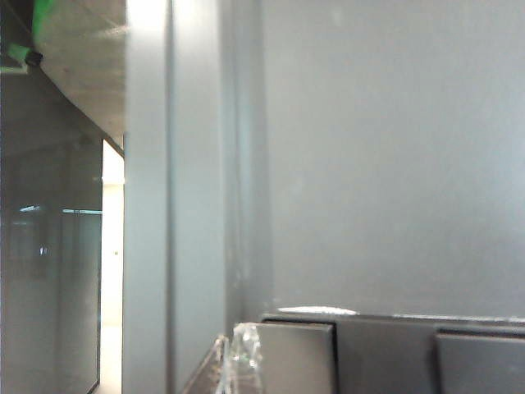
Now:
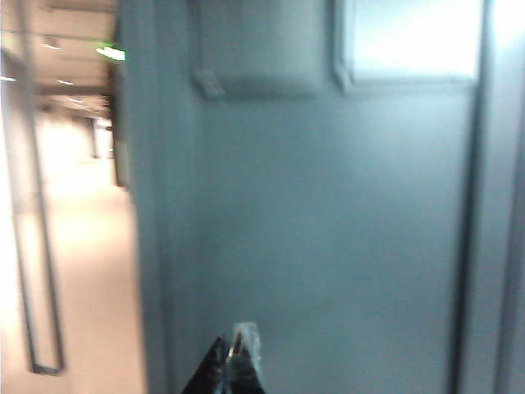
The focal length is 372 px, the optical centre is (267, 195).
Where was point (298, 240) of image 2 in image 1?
out of view
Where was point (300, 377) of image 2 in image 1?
out of view
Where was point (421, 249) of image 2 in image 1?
out of view
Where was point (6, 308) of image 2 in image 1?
out of view
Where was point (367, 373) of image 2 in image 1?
out of view
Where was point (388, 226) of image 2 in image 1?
out of view
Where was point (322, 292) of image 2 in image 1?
out of view
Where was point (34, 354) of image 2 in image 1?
out of view
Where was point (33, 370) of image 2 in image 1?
out of view
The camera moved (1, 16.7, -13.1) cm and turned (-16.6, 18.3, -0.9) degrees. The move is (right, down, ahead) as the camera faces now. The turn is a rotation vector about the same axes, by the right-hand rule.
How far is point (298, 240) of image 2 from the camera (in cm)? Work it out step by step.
Same point in image 1: out of view, so can't triangulate
Estimated depth ~ 29.4 cm
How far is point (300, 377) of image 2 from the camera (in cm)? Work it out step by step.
Same point in image 1: out of view, so can't triangulate
Estimated depth ~ 31.5 cm
